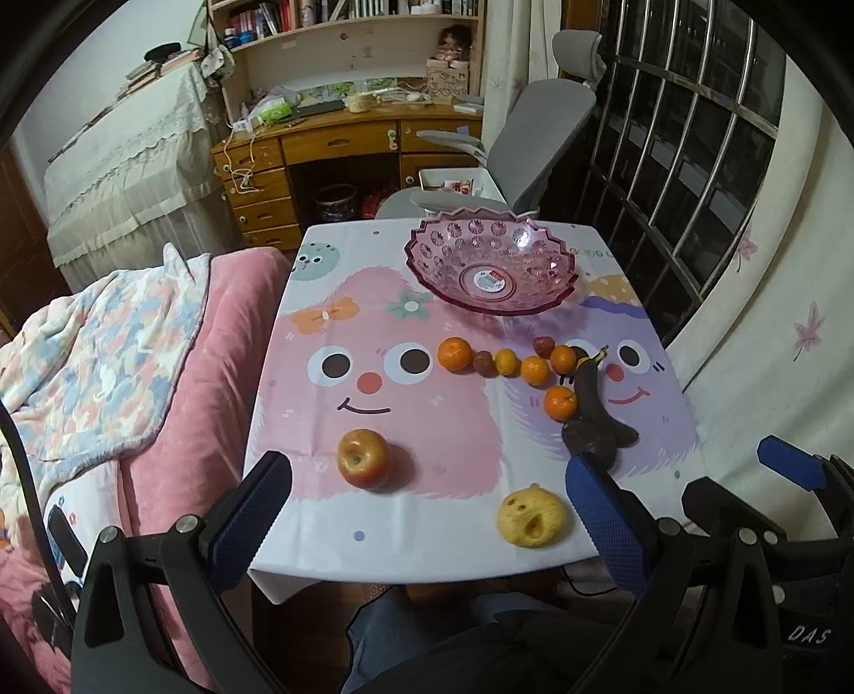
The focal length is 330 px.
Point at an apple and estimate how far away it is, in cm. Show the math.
Position in the image: (366, 466)
Edge pixels: (360, 428), (368, 489)
Size in the image = √((368 - 360)² + (489 - 428)²) = 62 px
Real size ≈ 6.7 cm
Depth = focal length · real size / size in the image = 330 · 6.7 / 62 = 35.7 cm
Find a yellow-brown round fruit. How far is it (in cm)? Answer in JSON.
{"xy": [532, 517], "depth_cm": 29.3}
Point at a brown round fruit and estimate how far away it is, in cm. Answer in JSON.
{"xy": [544, 345], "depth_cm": 44.1}
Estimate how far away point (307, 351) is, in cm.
47.0
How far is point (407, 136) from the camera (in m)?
1.075
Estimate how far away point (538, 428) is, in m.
0.402
